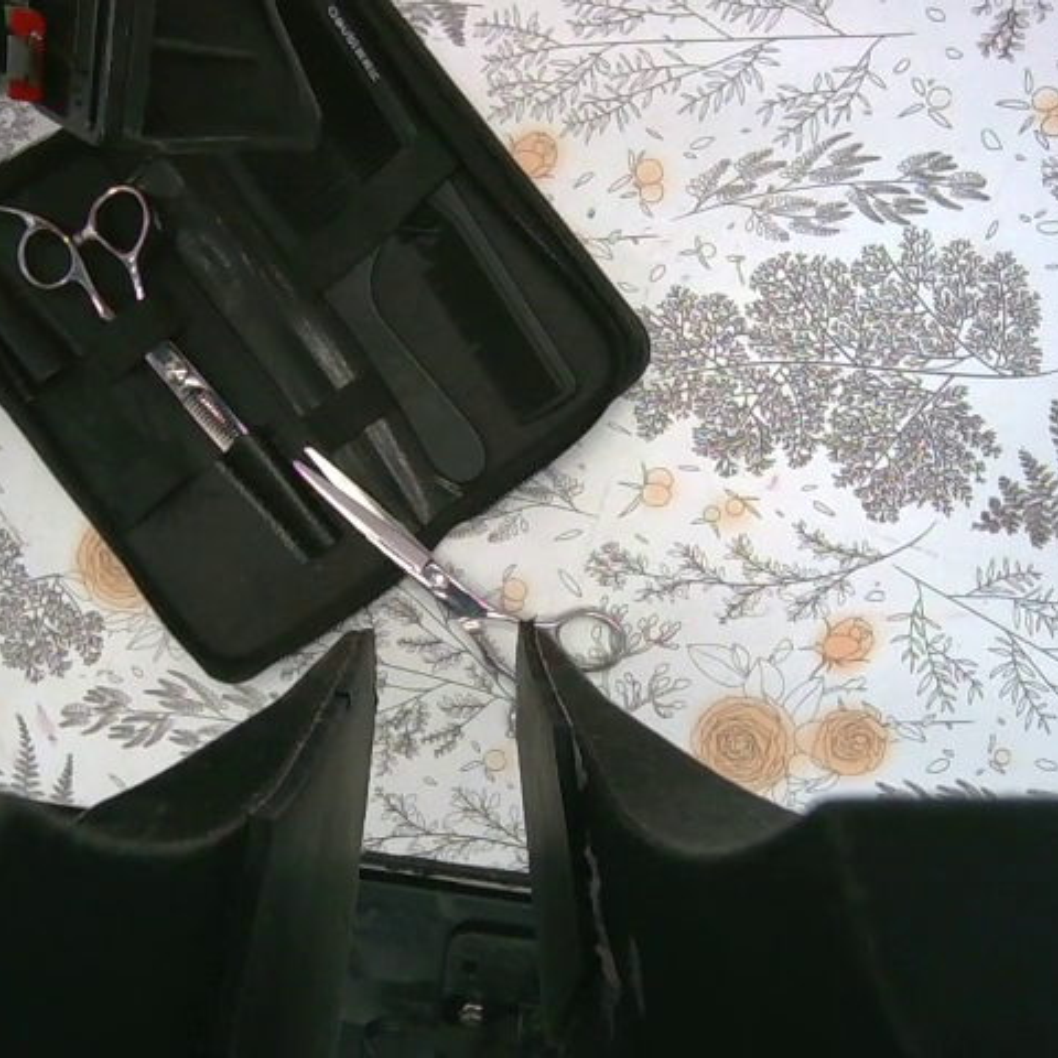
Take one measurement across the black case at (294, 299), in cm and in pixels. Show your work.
Actual size ~ 21.1 cm
Opposite edges: (57, 477), (502, 144)
Size in the image = sqrt((502 - 57)**2 + (477 - 144)**2) = 556 px
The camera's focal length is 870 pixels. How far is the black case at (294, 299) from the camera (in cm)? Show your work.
Depth = focal length * actual size / size in the image = 870 * 21.1 / 556 = 33.0 cm
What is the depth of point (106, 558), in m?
0.357
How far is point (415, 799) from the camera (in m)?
0.352
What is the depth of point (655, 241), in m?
0.325
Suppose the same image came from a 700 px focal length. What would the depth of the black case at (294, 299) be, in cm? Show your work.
Depth = focal length * actual size / size in the image = 700 * 21.1 / 556 = 26.6 cm
